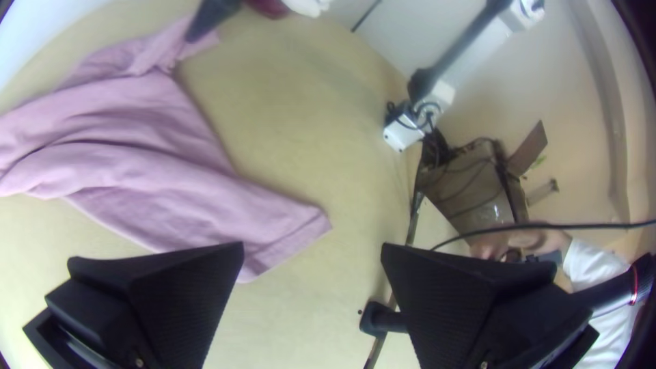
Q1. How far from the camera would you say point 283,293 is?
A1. About 9.5in from the camera.

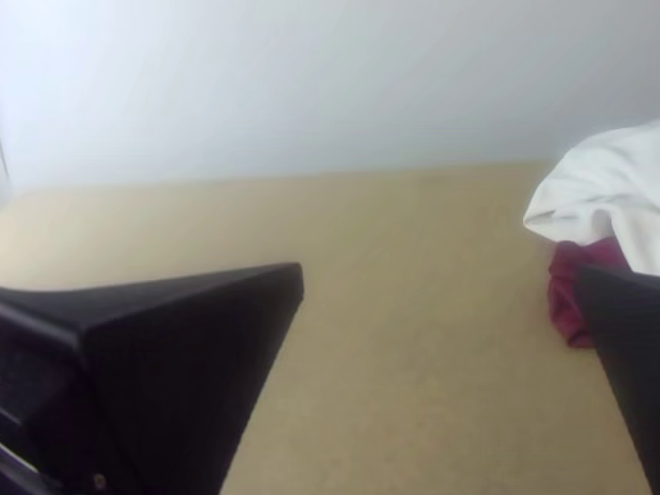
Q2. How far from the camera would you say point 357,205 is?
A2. About 19.3in from the camera.

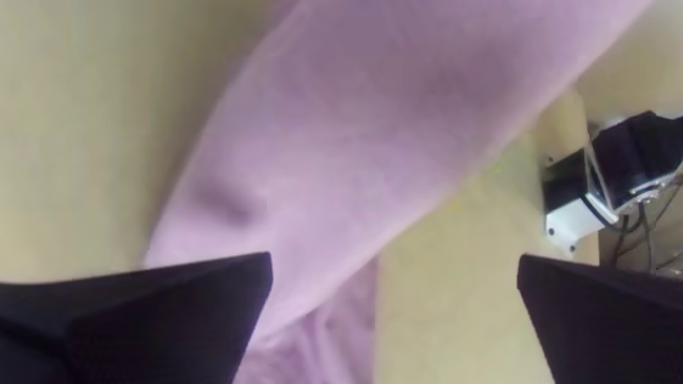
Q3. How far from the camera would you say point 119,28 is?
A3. About 9.5in from the camera.

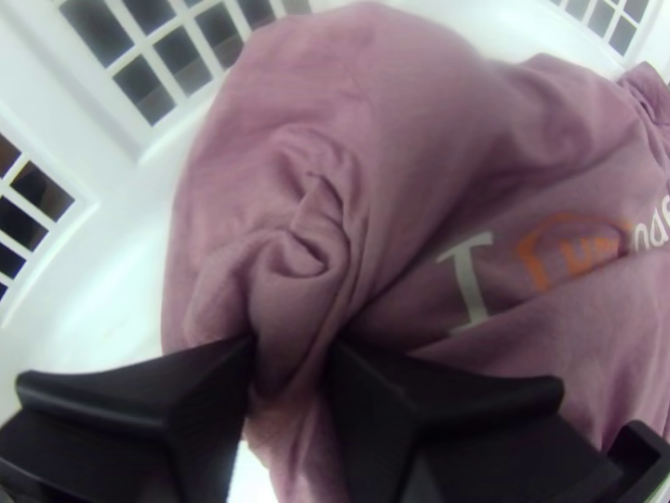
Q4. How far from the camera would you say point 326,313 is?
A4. About 3.8in from the camera.

